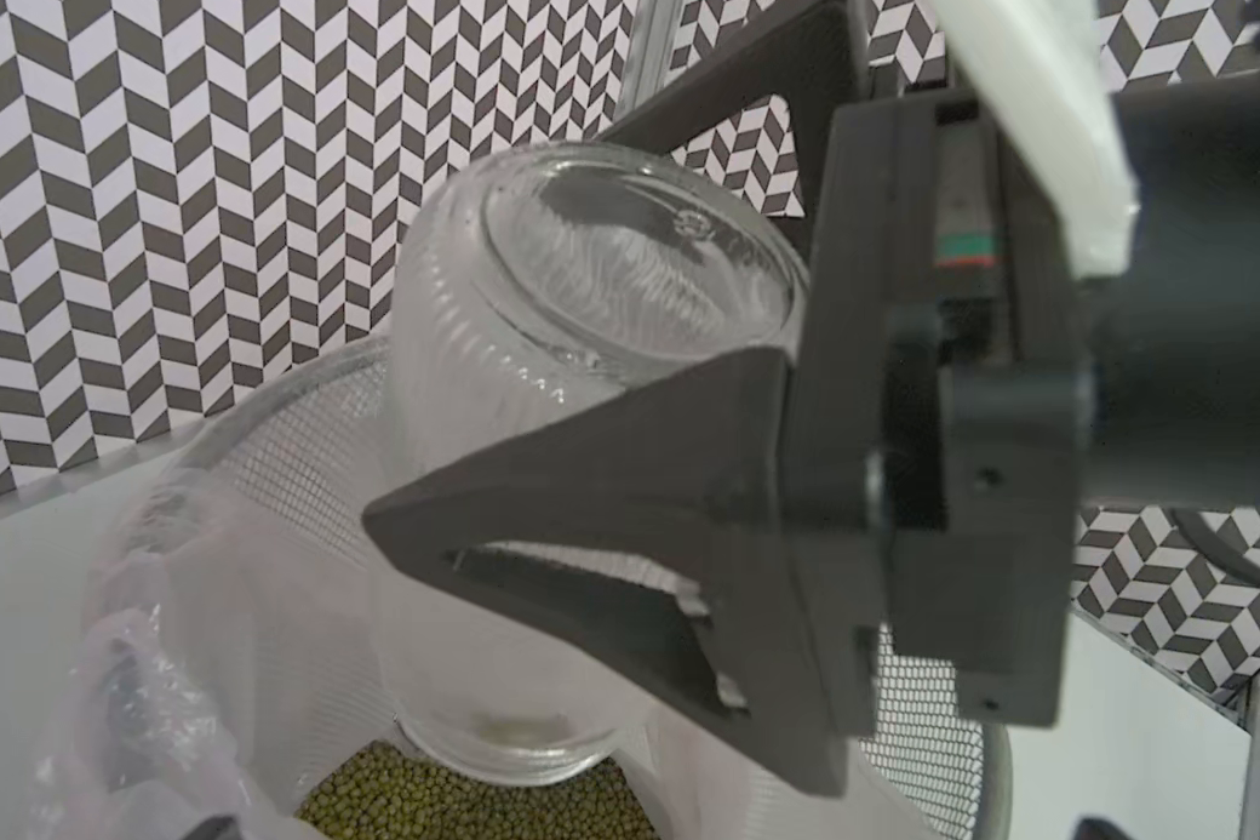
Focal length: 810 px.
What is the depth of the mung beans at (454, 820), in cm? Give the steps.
True size ≈ 15.3 cm
Edge pixels: (301, 808), (660, 837)
Apparent size = √((660 - 301)² + (837 - 808)²) = 360 px
Depth = focal length · true size / apparent size = 810 · 15.3 / 360 = 34.4 cm
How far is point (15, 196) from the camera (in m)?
0.433
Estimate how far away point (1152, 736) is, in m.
0.576
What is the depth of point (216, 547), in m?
0.230
